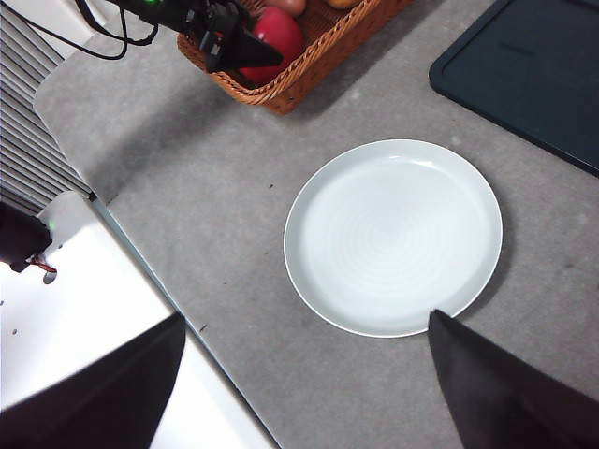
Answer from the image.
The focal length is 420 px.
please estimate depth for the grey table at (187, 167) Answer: 0.499 m.
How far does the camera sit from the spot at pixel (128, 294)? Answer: 0.447 m.
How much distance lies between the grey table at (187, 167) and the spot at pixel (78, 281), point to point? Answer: 0.177 m.
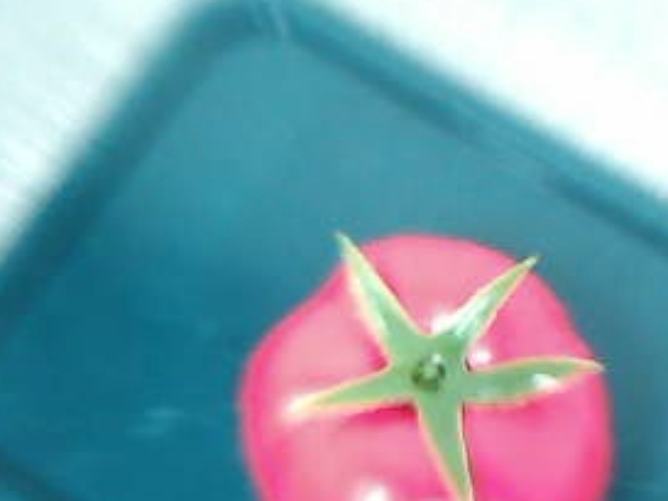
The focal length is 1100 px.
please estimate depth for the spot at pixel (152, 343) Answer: 0.290 m.
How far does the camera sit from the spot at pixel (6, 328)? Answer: 0.293 m.
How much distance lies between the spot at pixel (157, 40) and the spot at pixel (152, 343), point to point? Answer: 0.092 m.
